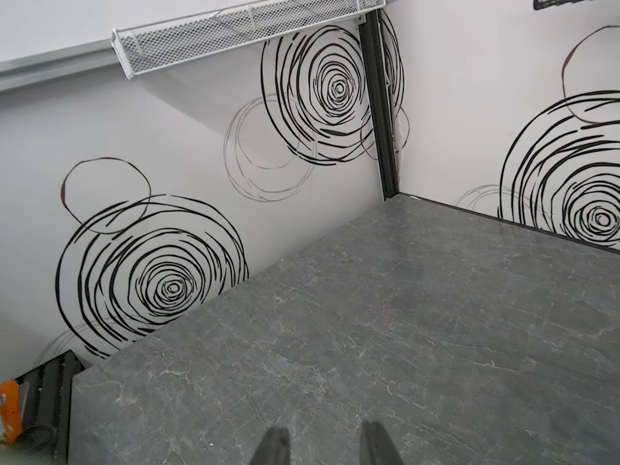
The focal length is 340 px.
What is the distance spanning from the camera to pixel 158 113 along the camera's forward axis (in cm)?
57.9

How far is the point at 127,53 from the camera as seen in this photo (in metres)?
0.478

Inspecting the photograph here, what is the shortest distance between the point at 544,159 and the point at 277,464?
2.084 ft

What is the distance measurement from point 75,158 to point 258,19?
1.157 feet

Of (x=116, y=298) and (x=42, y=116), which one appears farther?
(x=116, y=298)

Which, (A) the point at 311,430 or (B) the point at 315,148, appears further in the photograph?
(B) the point at 315,148

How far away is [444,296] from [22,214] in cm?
62.3

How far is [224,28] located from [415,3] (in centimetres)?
35.9

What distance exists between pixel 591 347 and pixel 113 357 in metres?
0.648

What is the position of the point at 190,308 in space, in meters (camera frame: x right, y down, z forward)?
(-0.234, 0.142, 0.680)

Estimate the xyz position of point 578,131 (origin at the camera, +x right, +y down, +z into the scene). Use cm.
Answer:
(39.9, -14.0, 49.4)

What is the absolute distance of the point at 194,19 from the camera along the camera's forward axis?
520 mm

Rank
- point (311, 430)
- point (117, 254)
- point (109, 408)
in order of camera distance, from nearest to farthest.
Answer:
point (311, 430) < point (109, 408) < point (117, 254)

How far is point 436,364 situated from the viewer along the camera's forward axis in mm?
384

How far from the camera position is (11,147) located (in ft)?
1.627

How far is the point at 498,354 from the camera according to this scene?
0.373m

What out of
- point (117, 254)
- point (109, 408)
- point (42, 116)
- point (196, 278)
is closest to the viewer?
point (109, 408)

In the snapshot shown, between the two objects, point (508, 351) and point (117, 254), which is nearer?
point (508, 351)

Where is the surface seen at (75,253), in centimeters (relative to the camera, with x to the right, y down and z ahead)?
(-37.5, 3.3, 56.4)

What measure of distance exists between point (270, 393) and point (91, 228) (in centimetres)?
39.2

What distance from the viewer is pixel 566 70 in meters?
0.481

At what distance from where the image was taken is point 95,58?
19.64 inches

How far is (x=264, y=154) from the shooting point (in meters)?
0.687
